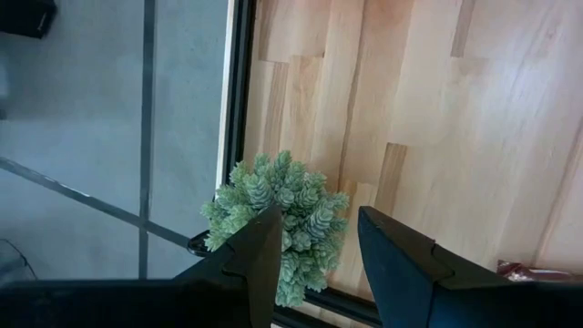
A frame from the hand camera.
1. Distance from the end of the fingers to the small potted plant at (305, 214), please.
0.17 meters
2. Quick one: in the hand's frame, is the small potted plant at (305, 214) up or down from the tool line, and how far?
0.08 meters down
